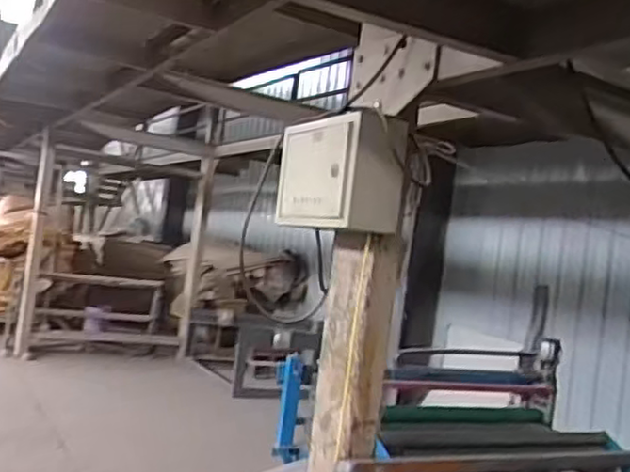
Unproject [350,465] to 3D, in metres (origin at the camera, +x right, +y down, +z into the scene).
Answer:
(0.095, 0.614, 1.827)

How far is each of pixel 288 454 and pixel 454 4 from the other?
6.423 feet

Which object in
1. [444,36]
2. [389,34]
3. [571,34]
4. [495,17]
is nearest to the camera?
[571,34]

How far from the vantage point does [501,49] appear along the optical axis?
60.85 inches

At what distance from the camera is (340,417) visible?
6.234 ft

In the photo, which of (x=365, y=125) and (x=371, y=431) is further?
(x=371, y=431)

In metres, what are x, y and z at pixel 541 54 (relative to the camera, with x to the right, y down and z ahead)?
(0.473, -0.382, 1.461)

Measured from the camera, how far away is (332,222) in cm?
178.2

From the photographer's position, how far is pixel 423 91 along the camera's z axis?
1.773 m

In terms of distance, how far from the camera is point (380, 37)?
1885 mm

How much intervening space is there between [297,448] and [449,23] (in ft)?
6.186

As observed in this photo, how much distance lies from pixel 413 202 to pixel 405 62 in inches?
14.65

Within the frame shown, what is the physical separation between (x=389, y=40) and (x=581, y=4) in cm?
63.2

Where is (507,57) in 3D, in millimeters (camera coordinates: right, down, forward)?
(424, -394, 1533)

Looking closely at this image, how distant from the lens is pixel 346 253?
6.454 feet

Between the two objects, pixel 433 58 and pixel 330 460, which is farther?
pixel 330 460

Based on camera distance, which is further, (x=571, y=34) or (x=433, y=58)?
(x=433, y=58)

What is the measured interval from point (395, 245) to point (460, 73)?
477mm

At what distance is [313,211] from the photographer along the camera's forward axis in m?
1.856

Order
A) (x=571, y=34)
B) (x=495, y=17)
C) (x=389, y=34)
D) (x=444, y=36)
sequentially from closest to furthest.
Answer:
(x=571, y=34) < (x=495, y=17) < (x=444, y=36) < (x=389, y=34)

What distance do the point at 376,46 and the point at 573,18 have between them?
2.183 feet

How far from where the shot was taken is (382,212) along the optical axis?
176.5cm

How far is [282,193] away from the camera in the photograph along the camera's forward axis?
201.7 cm
